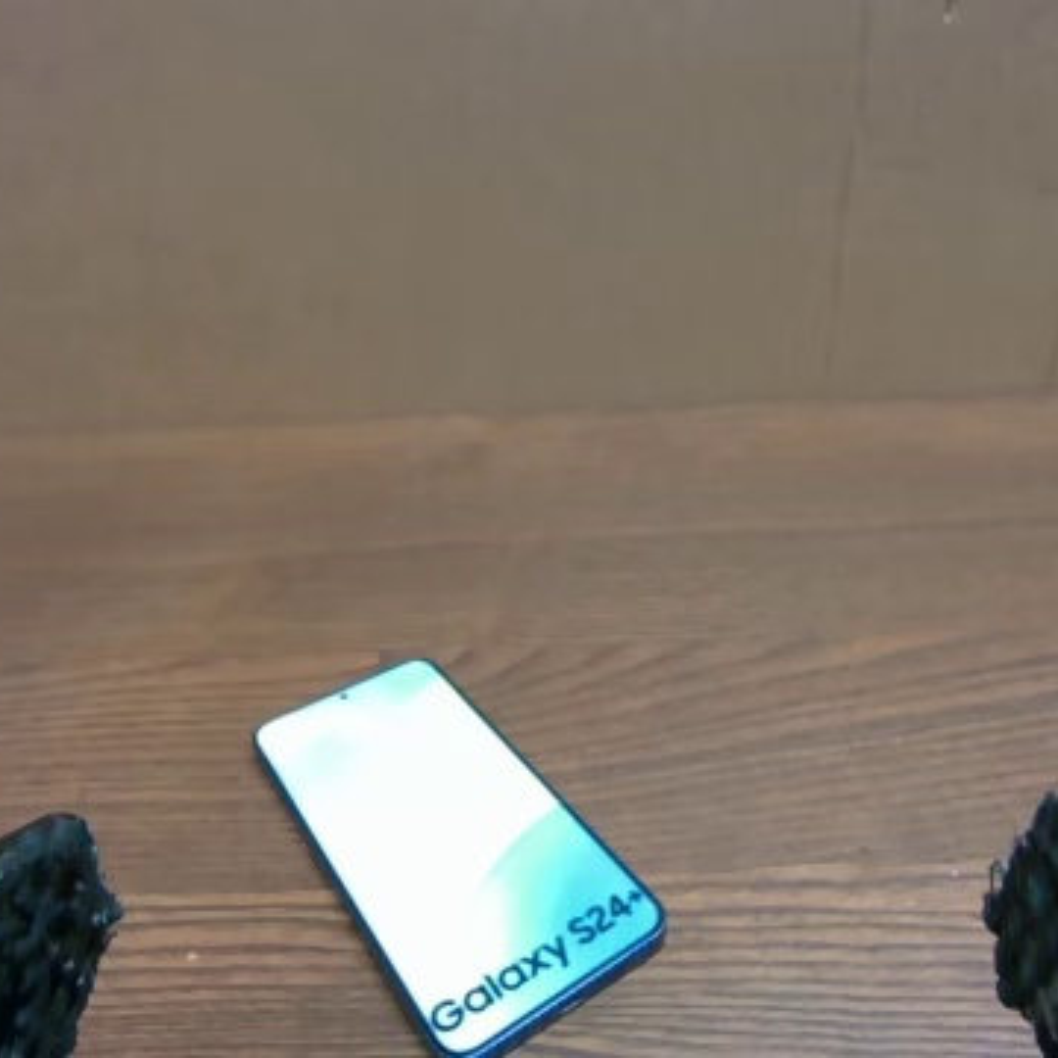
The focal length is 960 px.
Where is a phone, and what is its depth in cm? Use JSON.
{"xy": [504, 912], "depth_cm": 27.8}
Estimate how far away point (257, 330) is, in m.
0.593
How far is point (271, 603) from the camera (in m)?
0.439
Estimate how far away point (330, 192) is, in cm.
55.5
